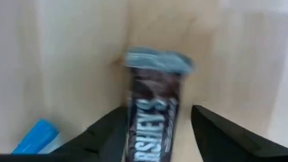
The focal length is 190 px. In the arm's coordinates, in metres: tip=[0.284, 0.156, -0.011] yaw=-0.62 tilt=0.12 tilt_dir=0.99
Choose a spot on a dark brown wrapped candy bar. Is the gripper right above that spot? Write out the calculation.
Dark brown wrapped candy bar: pixel (153, 126)
Going straight down, the gripper lands at: (164, 115)
Error right in the image ~ -0.007 m
Error up in the image ~ 0.004 m
Image right, in the arm's axes = (cos(yaw), sin(yaw)) = (cos(-0.62), sin(-0.62)) = (0.814, -0.581)
Image up, in the arm's axes = (-sin(yaw), cos(yaw)) = (0.581, 0.814)
Move = error right * image right + error up * image up = -0.007 * (0.814, -0.581) + 0.004 * (0.581, 0.814) = (-0.003, 0.007) m
Goal = tip + move = (0.284, 0.156) + (-0.003, 0.007) = (0.281, 0.163) m
Length of the move = sqrt((-0.003)**2 + 0.007**2) = 0.008 m
Lined up (within 0.02 m)? 0.008 < 0.02, so yes
